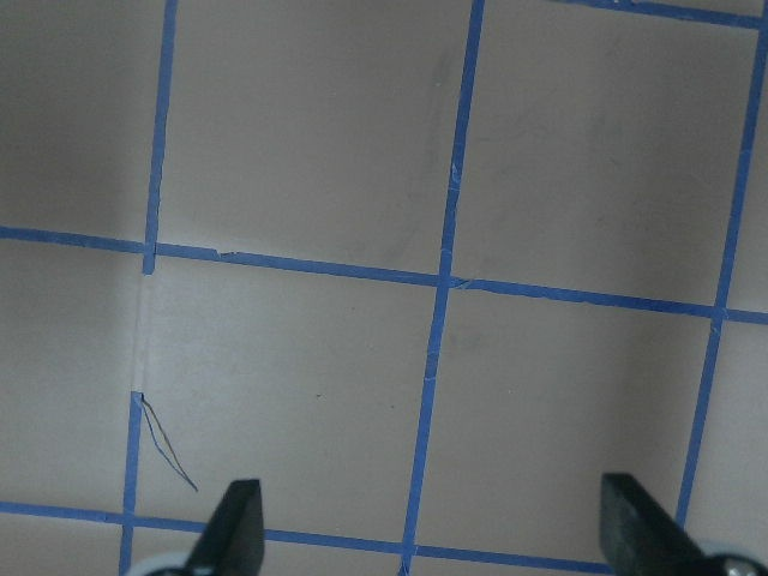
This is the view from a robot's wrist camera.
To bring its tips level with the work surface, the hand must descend 314 mm.
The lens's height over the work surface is 467 mm.
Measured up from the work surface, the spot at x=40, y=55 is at 0 mm.
